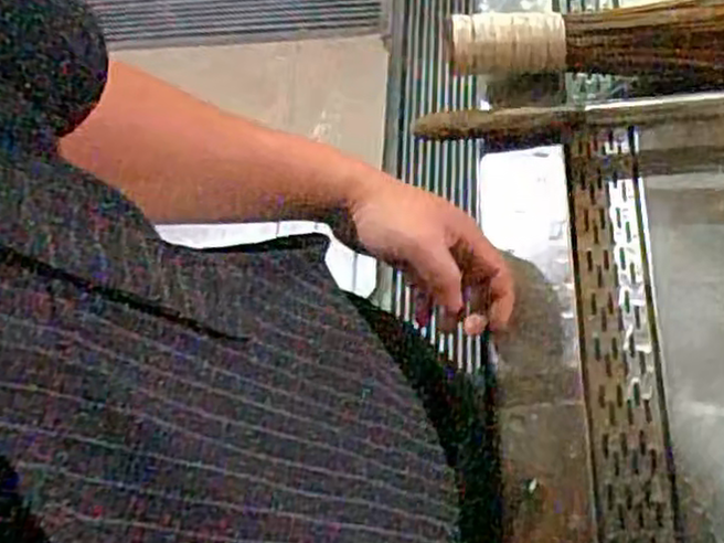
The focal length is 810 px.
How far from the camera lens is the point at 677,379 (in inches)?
23.33

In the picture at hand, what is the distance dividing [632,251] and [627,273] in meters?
0.019

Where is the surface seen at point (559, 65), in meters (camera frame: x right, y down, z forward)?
(0.156, -0.163, 0.615)

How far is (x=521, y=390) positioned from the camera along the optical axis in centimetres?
58.6

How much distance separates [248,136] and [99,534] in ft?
0.745

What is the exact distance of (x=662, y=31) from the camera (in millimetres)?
599

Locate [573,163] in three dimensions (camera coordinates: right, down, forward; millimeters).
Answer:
(173, -87, 642)

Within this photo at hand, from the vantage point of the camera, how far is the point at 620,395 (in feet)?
1.973

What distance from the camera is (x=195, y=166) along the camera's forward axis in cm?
53.1

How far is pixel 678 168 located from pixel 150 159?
402mm

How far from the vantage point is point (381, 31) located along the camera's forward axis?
63.45 inches

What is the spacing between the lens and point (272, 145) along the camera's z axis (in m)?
0.532

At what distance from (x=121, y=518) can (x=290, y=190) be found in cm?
20.0

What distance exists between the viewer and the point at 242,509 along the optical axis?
50.4 centimetres

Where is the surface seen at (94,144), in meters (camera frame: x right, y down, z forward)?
(-0.152, -0.078, 0.511)

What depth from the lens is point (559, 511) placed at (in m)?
0.567
